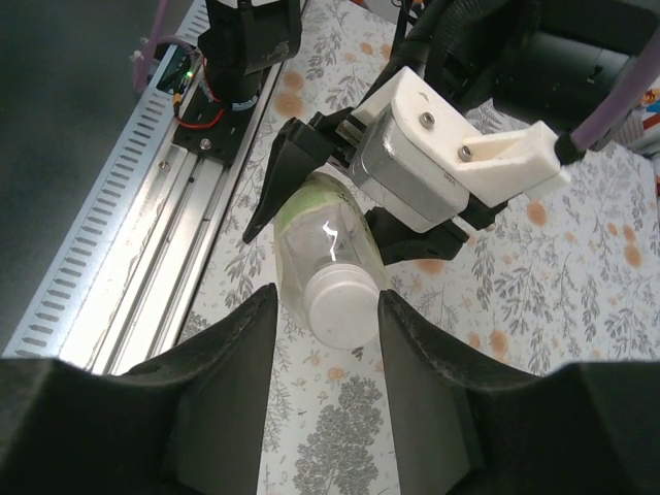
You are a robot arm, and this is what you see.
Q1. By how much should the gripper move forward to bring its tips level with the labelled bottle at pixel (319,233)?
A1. About 4.2 cm.

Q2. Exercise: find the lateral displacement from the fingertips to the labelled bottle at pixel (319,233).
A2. 0.4 cm to the left.

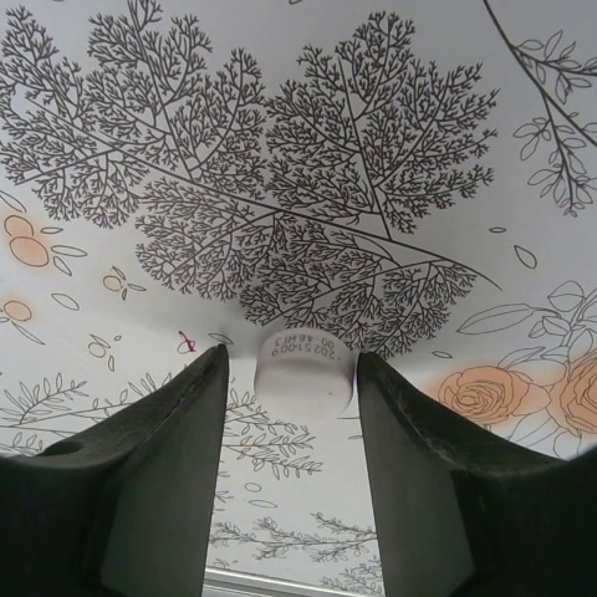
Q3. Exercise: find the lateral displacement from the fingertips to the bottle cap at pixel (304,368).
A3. 0.4 cm to the right.

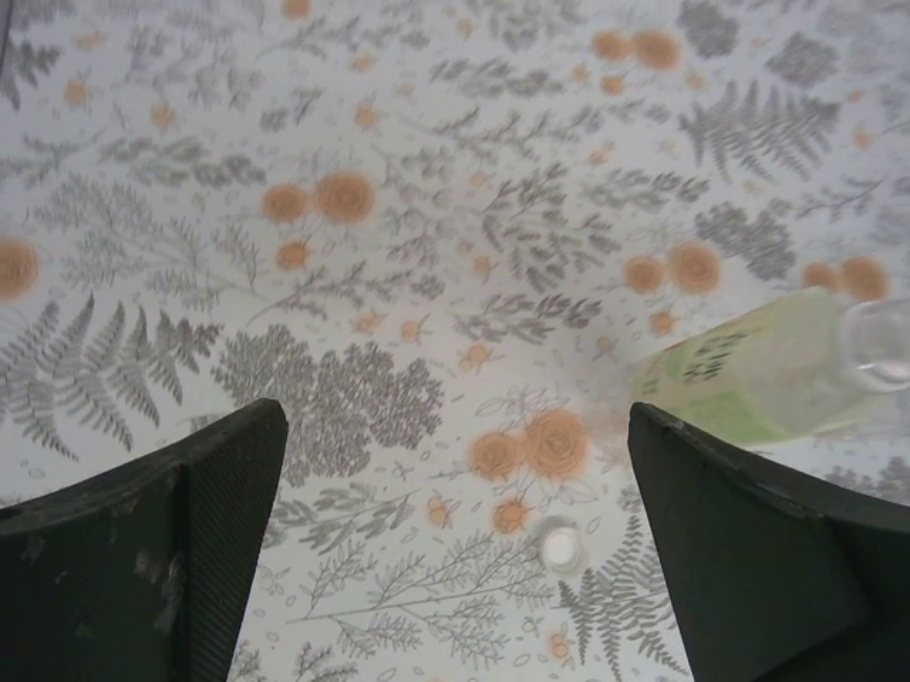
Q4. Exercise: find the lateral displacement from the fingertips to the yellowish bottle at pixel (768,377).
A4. 11.7 cm to the right.

